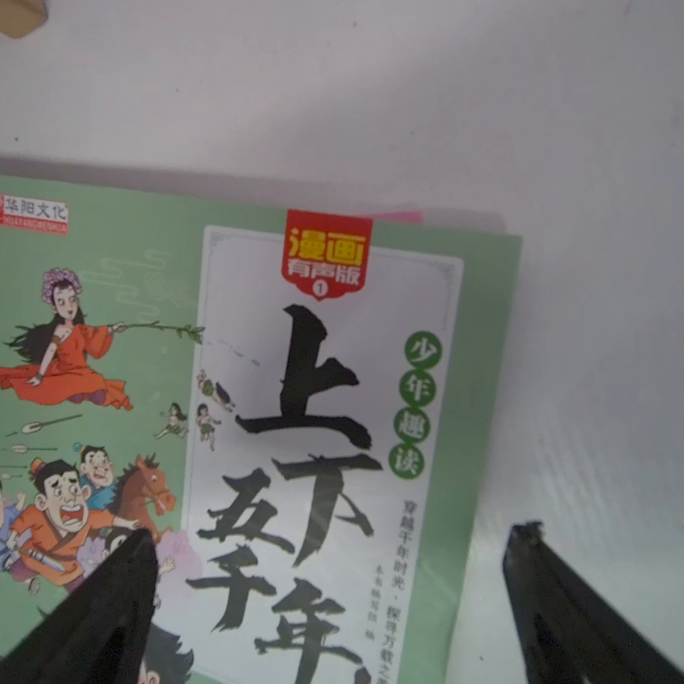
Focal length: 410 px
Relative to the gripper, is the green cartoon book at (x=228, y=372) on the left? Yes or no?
yes
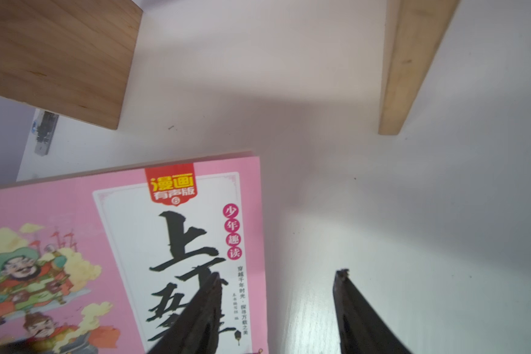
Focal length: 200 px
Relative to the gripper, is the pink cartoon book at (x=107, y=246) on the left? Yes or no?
yes
